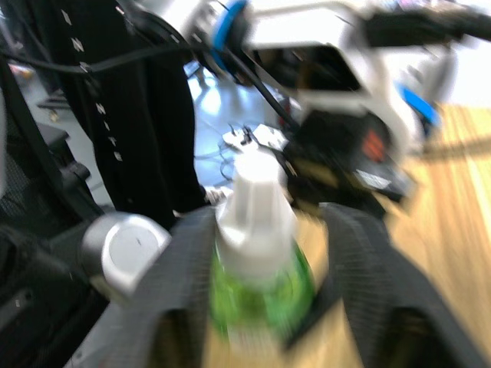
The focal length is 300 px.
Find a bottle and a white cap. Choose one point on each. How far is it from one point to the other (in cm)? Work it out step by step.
Bottle: at (261, 291), depth ~ 10.0 cm
White cap: at (256, 220), depth ~ 8.4 cm
Difference in the image plane ~ 2.6 cm
Depth difference = 10.0 - 8.4 = 1.6 cm
Distance = sqrt(difference in the image plane**2 + depth difference**2) = sqrt(2.6**2 + 1.6**2) = 3.1 cm
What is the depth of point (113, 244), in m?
0.310
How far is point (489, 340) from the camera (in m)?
0.227
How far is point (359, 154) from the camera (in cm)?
12.4
